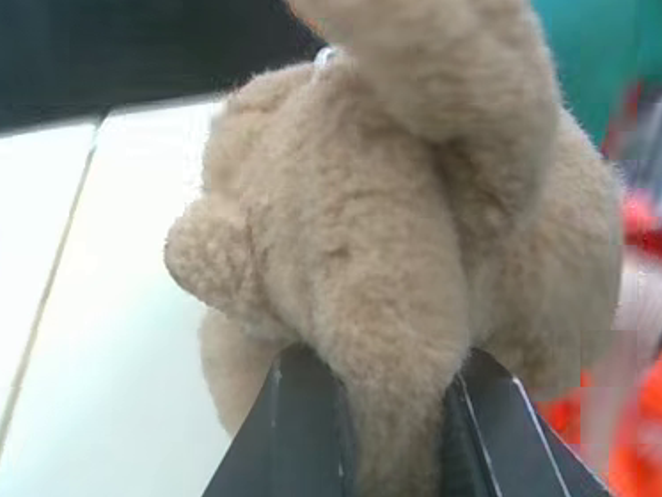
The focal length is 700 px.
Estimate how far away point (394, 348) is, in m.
0.07
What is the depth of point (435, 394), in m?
0.07
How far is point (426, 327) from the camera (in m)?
0.07
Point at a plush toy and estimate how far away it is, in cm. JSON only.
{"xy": [403, 231], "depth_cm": 7.6}
